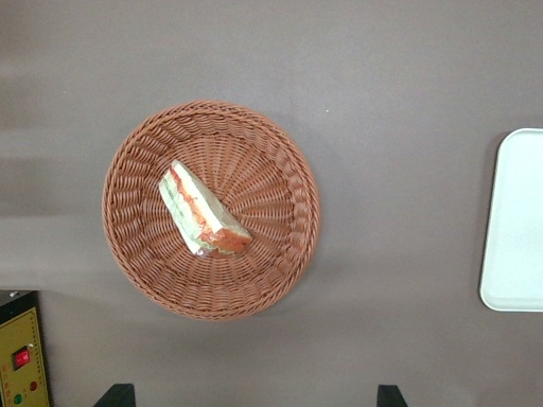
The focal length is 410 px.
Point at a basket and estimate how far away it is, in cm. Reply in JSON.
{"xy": [237, 151], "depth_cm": 56.9}
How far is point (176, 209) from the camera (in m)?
0.520
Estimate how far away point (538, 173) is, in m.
0.582
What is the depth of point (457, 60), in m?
0.553
